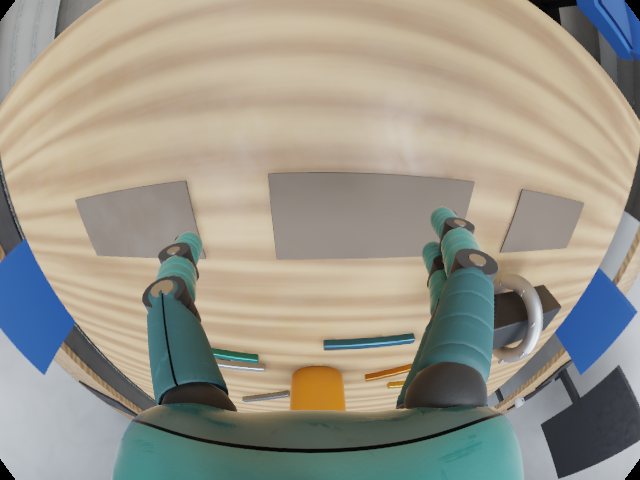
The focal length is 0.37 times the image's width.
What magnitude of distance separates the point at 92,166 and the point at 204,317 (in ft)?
0.826

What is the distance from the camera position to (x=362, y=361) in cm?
36.1

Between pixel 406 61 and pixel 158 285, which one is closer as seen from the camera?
pixel 158 285

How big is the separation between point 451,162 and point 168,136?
263 mm

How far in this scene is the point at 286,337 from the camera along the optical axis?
31.5 cm

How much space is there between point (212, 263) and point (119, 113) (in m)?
0.196

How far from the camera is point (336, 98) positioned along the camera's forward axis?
160 mm

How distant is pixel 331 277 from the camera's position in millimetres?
255

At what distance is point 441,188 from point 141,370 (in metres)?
0.766

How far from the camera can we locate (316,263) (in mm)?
244

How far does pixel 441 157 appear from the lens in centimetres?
18.5

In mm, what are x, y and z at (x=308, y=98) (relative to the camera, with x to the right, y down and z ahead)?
(-9, -111, 160)

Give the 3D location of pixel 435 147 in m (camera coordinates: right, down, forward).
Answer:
(0.104, -0.083, 0.181)

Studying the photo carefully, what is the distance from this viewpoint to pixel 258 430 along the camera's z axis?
2.7 cm

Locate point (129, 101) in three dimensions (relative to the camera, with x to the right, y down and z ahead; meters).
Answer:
(-0.182, -0.132, 0.142)

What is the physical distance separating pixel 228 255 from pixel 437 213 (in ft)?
0.670

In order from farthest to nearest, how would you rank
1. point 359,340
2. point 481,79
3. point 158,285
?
point 359,340, point 481,79, point 158,285

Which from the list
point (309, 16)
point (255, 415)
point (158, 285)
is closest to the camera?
point (255, 415)

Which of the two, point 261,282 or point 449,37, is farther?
point 261,282

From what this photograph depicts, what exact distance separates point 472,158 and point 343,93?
0.137 m

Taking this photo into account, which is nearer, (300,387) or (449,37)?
(449,37)

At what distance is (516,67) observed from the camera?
12.7 centimetres

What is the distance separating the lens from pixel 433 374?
0.038 m
